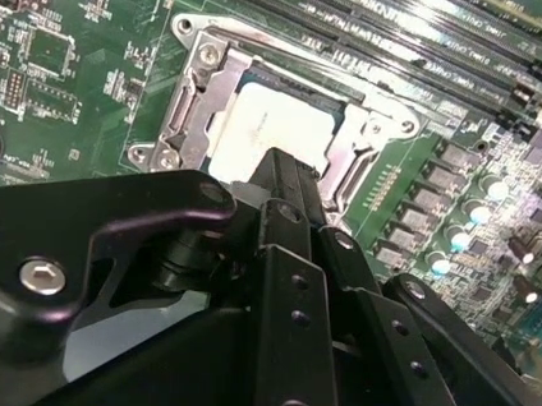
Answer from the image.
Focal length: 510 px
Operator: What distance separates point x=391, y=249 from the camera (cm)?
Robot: 22.6 cm
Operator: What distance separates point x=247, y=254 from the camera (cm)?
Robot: 11.4 cm
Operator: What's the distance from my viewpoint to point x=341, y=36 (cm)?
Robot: 18.8 cm
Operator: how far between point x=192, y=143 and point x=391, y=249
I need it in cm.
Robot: 9.9 cm
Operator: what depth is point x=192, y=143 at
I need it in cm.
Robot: 20.2 cm
